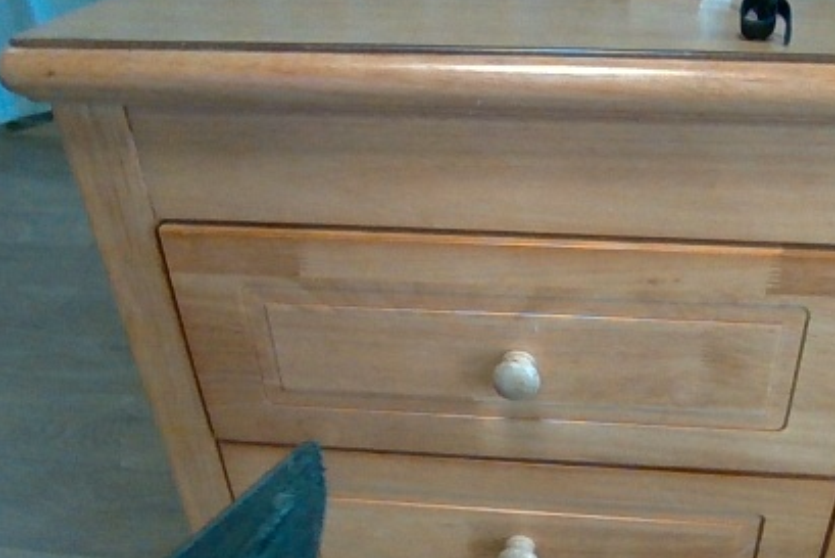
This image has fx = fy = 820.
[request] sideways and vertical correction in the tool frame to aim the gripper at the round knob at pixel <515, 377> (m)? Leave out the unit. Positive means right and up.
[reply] [-0.012, -0.182]
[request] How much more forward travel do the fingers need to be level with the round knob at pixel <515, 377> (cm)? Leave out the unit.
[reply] 26.1
